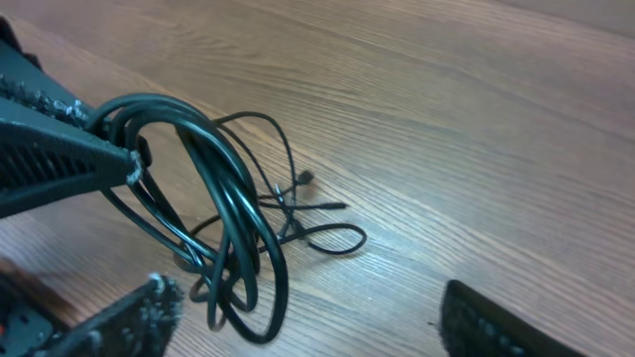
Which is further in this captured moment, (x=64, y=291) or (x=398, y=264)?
(x=64, y=291)

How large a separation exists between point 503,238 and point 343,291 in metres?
0.210

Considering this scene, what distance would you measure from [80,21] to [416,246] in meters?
0.755

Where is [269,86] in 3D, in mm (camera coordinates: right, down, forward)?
(-74, -147, 524)

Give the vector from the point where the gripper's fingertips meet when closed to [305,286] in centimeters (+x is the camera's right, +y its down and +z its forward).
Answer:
(-1.2, 10.5, 31.7)

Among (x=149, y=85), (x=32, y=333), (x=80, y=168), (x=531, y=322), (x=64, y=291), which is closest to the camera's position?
(x=80, y=168)

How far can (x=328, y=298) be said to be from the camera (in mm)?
402

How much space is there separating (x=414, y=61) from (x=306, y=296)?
15.13 inches

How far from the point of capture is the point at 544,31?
0.494m

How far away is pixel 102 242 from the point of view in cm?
46.8

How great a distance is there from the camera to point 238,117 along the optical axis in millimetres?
511

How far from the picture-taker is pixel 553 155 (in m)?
0.427

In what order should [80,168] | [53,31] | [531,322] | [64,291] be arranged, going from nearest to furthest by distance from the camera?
[80,168] → [531,322] → [64,291] → [53,31]

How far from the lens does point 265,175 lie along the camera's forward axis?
0.471m

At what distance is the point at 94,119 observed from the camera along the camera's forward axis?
0.131 m

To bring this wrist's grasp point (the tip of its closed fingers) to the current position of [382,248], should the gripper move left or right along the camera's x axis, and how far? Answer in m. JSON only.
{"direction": "right", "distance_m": 0.088}

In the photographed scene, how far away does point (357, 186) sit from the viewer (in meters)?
0.447

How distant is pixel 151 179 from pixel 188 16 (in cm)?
57.8

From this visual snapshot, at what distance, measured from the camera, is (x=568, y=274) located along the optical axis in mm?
378

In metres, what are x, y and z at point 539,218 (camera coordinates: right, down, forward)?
(0.283, 0.053, 0.403)

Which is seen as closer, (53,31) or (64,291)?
(64,291)

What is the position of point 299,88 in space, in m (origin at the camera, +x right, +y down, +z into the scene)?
(-0.025, -0.141, 0.515)

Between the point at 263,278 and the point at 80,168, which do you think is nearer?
the point at 80,168

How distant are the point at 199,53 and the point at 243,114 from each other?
0.528 ft

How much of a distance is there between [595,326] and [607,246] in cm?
9.6

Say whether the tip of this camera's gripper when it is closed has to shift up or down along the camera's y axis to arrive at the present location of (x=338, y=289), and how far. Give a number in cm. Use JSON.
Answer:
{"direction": "down", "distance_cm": 10.6}

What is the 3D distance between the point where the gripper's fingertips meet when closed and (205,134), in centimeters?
6.4
